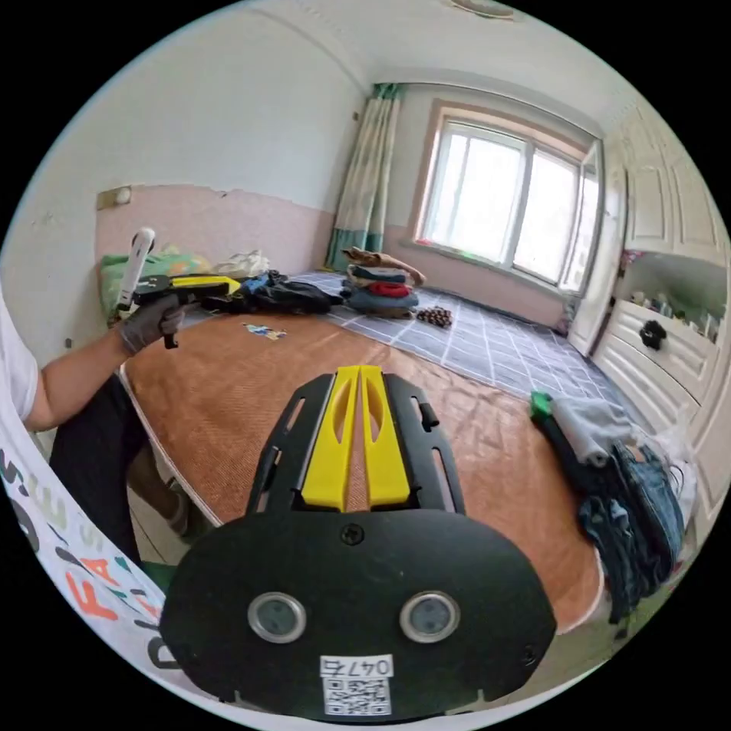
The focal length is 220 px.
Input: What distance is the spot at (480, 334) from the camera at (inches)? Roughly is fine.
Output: 62
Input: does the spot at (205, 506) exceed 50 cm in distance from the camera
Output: No.
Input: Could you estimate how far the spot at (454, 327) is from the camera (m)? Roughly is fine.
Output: 1.58
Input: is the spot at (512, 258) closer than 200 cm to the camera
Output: No.
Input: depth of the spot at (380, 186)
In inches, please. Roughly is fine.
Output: 96
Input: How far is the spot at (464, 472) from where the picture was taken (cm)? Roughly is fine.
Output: 48
